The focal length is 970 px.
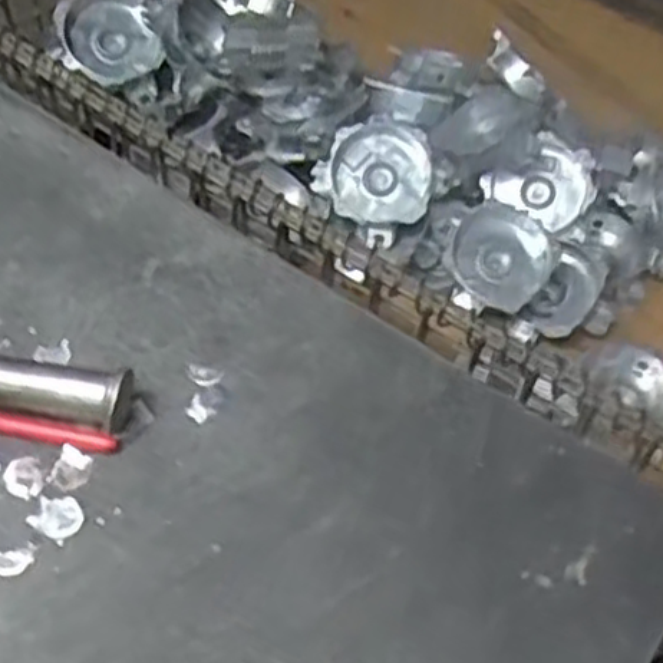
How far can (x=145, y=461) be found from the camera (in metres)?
0.378

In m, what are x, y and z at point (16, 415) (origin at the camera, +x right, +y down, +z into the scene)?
(-0.121, 0.032, 0.379)

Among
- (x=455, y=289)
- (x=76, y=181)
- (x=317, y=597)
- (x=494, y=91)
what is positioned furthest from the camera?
(x=494, y=91)

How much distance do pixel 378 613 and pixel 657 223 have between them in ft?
3.163

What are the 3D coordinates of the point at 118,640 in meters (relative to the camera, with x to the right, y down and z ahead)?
(-0.073, 0.105, 0.337)

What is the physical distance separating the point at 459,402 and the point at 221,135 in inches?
37.51

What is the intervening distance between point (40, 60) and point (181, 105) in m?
0.315

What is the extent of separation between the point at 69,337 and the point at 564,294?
0.873 meters

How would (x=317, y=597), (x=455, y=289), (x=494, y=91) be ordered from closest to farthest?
(x=317, y=597) → (x=455, y=289) → (x=494, y=91)

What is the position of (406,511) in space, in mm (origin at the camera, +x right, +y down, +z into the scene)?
(29, 68, 369)

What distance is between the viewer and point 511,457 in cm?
38.2

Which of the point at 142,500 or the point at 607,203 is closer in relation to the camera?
the point at 142,500

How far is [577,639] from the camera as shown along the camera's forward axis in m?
0.340

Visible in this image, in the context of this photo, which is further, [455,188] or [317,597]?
[455,188]

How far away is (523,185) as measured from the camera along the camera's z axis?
125.9 cm

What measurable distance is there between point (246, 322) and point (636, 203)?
3.064 ft

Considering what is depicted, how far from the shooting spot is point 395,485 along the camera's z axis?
0.374 meters

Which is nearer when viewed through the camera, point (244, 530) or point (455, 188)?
point (244, 530)

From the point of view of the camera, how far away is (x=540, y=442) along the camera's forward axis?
1.267 feet

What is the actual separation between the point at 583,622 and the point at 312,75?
0.963 metres

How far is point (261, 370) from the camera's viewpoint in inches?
15.94

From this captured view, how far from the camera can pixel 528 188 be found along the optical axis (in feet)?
4.092

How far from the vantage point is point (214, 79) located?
48.30 inches
